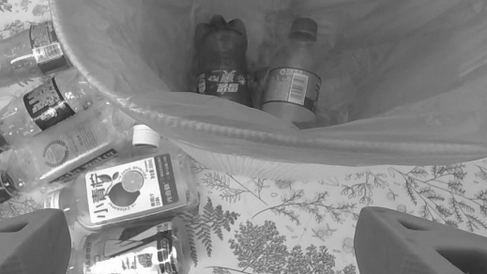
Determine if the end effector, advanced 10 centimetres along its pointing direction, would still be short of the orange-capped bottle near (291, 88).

yep

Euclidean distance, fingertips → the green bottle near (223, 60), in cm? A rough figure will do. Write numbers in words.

thirty-two centimetres

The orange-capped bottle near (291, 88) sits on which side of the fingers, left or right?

right

